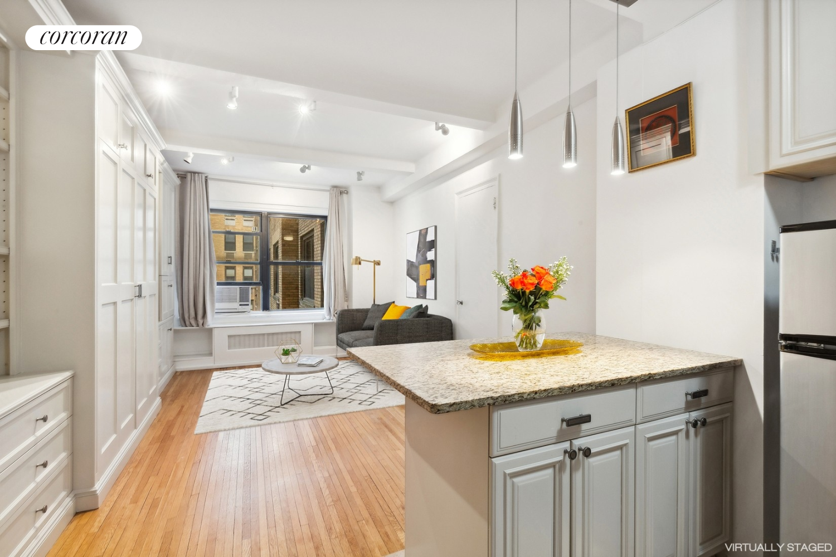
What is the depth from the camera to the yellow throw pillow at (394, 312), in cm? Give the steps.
Opposite edges: (381, 319), (410, 307)
Actual size across the line of sight ≈ 41.6 cm
Size in pixels = √((410 − 381)² + (319 − 307)²) = 31 px
Focal length ≈ 400 px
Distance = focal length × actual size ÷ size in pixels = 400 × 41.6 ÷ 31 = 536.8 cm
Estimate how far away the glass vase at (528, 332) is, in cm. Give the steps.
Opposite edges: (530, 313), (530, 350)
Actual size across the line of sight ≈ 17.7 cm
Size in pixels = 350 − 313 = 37 px
Distance = focal length × actual size ÷ size in pixels = 400 × 17.7 ÷ 37 = 191.4 cm
